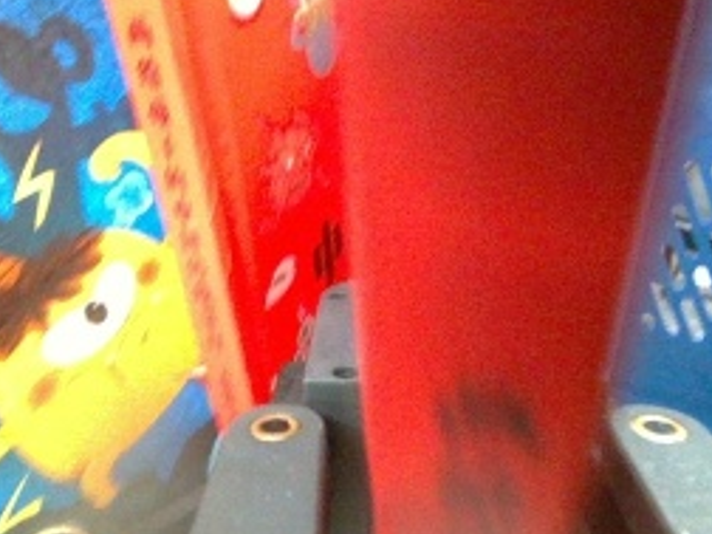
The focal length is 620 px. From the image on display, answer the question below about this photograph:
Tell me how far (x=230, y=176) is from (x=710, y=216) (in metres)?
0.213

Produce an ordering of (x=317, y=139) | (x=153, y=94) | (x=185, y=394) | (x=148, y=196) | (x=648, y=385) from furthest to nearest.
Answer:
(x=648, y=385)
(x=185, y=394)
(x=148, y=196)
(x=317, y=139)
(x=153, y=94)

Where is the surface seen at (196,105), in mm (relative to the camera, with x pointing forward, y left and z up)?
(101, 26, 26)

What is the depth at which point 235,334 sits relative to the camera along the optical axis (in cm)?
12.3

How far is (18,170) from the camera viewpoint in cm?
16.7

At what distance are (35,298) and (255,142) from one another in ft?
0.321

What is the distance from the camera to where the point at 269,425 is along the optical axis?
7.3 cm

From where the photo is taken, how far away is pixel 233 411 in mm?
122

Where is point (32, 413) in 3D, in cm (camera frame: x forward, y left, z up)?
(17.9, 9.4, -4.3)

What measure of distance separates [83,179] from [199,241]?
8.9 centimetres

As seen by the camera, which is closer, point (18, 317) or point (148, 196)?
point (18, 317)

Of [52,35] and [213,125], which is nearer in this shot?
[213,125]

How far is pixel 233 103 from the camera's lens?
109 mm

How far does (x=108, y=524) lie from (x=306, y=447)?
0.069ft

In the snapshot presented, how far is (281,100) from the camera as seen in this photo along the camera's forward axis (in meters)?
0.122

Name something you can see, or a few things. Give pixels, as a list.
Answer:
- red book (484,238)

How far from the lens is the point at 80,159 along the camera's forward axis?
0.180 m

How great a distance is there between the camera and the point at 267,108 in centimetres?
11.8
